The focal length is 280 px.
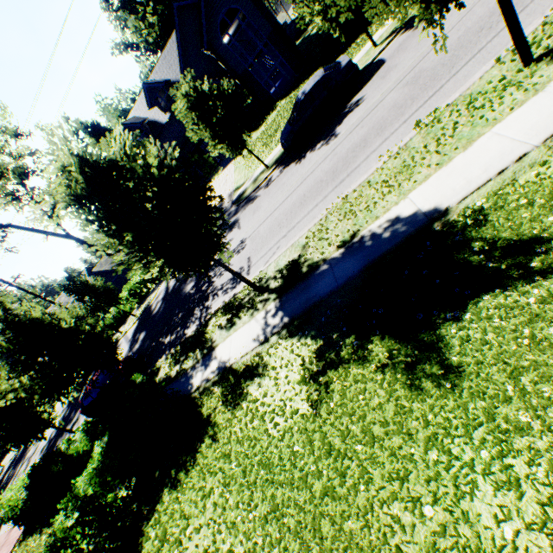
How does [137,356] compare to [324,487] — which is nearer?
[324,487]

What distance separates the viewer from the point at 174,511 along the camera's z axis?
576 cm

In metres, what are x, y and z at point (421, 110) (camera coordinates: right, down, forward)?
(4.04, -4.65, 7.72)

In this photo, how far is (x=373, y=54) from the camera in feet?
44.2

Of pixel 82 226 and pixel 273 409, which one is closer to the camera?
pixel 273 409

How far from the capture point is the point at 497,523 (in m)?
2.36

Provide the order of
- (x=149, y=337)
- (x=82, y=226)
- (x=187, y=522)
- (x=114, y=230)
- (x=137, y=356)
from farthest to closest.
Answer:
1. (x=149, y=337)
2. (x=137, y=356)
3. (x=82, y=226)
4. (x=114, y=230)
5. (x=187, y=522)

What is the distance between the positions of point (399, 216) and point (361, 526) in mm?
5233

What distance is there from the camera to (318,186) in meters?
10.2

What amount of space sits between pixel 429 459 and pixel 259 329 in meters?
5.19

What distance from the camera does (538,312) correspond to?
120 inches

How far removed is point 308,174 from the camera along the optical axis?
38.2 feet

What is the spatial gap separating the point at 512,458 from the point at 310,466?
8.22ft

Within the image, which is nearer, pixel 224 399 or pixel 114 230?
pixel 114 230

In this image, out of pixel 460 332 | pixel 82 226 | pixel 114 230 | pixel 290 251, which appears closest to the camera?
pixel 460 332

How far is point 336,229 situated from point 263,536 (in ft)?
20.9

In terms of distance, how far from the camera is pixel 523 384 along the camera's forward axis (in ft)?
9.12

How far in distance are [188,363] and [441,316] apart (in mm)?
8819

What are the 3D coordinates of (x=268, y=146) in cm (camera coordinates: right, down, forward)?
(-62, -982, 2088)

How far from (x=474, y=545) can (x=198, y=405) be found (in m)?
7.00

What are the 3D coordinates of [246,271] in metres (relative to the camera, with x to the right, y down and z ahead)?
(-1.19, -0.19, 11.08)

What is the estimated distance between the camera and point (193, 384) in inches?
353

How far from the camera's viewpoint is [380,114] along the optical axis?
950 cm
